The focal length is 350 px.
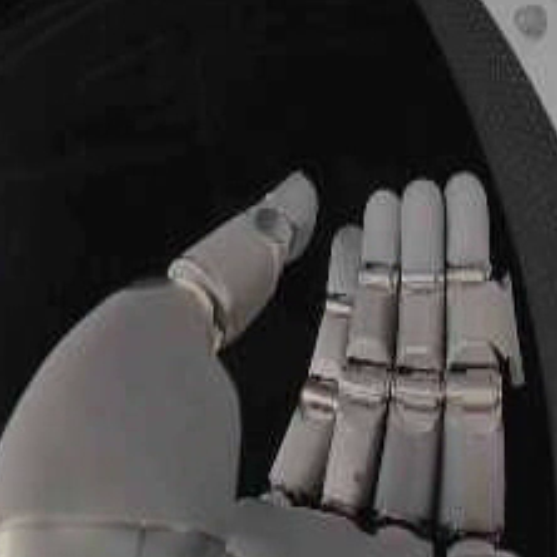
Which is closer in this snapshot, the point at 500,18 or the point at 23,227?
the point at 500,18

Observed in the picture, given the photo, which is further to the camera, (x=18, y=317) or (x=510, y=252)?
(x=18, y=317)

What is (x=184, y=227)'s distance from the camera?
27.70 inches

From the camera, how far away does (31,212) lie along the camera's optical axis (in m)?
0.764

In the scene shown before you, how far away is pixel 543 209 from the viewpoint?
257 millimetres

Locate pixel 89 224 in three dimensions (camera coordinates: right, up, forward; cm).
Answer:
(-44.5, 10.8, 73.2)

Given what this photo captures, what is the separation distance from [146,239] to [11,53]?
98.5 cm

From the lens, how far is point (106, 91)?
32.57 inches

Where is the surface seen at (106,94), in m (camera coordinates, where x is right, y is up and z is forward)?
(-0.464, 0.415, 0.825)

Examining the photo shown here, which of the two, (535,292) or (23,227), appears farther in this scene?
(23,227)

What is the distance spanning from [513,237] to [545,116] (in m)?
0.099

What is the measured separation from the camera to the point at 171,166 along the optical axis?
0.741 meters

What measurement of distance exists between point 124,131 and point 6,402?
24.44 inches

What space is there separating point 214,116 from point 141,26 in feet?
1.393

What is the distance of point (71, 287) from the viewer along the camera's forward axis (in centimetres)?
69.9

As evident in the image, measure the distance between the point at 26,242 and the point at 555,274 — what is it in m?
1.029

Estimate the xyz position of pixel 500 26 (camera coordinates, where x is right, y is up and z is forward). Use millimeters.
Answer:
(212, 193, 258)

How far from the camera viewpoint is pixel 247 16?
78.7cm

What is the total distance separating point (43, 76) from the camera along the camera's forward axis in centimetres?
88.7

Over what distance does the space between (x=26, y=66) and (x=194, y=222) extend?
2.920ft

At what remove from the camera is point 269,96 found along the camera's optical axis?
71.3cm
